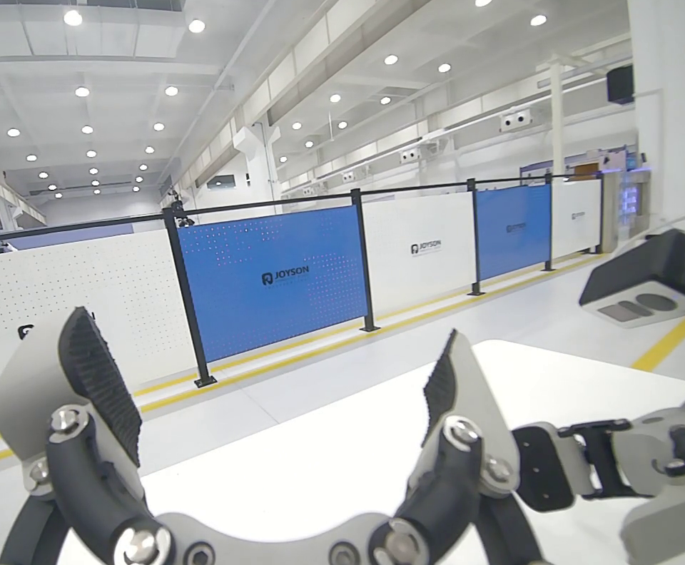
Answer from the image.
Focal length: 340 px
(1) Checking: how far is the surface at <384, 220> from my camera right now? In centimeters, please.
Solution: 302.3 cm
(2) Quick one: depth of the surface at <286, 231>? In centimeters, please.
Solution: 247.9 cm
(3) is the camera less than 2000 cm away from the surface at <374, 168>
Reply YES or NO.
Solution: YES
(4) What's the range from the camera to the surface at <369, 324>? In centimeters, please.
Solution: 295.2 cm
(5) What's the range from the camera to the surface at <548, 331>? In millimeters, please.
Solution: 2575 mm
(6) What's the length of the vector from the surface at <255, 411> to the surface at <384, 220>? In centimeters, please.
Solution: 193.6 cm
